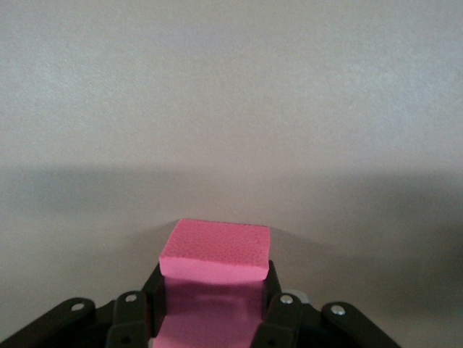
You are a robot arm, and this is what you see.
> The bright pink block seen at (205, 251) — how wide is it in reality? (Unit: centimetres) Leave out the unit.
5.5
